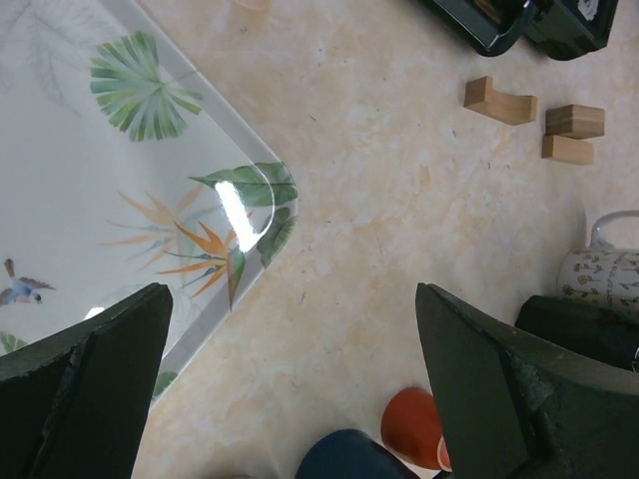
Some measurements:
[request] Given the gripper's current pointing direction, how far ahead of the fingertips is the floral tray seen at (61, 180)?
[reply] 0.117 m
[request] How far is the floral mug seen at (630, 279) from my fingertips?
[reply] 0.447 m
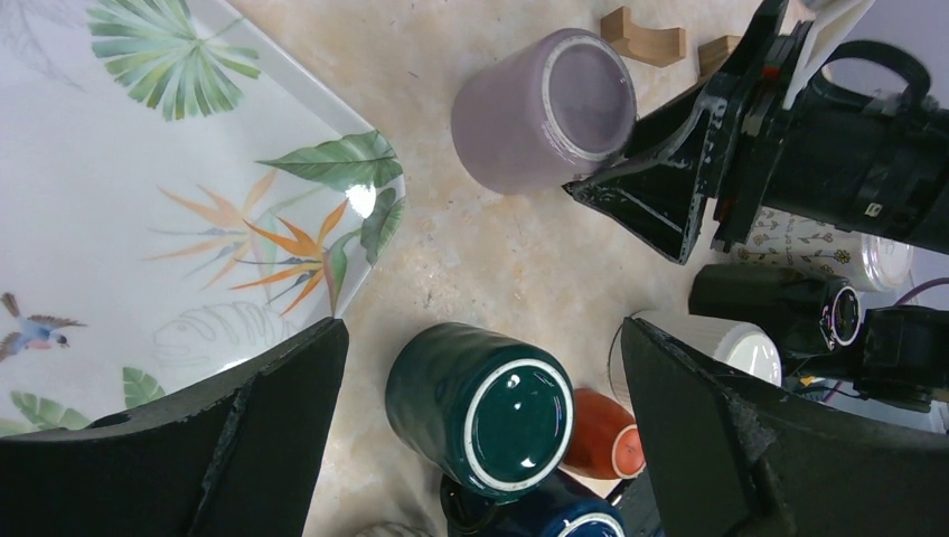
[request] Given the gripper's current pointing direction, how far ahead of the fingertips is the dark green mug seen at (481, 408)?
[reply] 0.021 m
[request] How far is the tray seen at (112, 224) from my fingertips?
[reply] 0.196 m
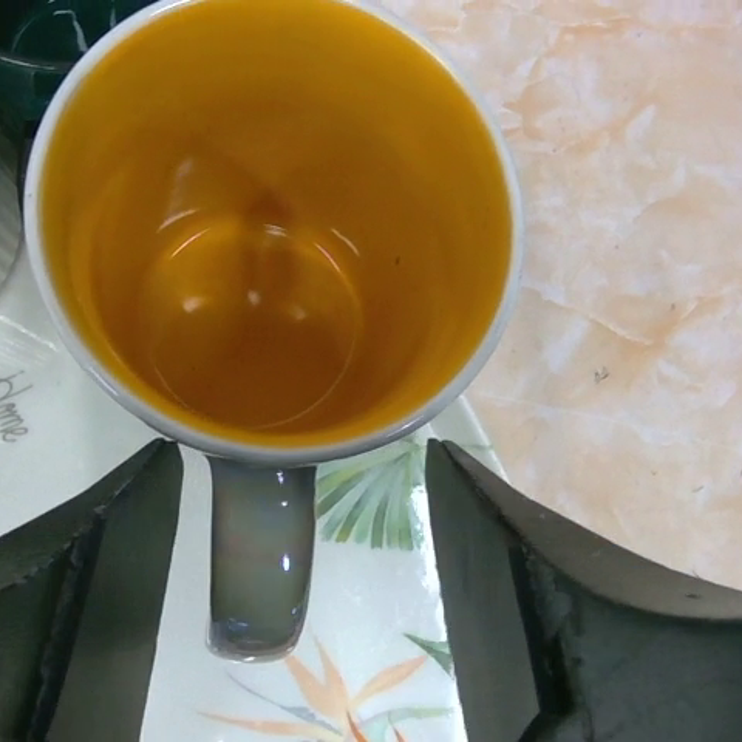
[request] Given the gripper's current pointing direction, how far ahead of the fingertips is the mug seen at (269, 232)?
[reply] 0.062 m
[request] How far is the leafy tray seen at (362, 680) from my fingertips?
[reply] 0.118 m
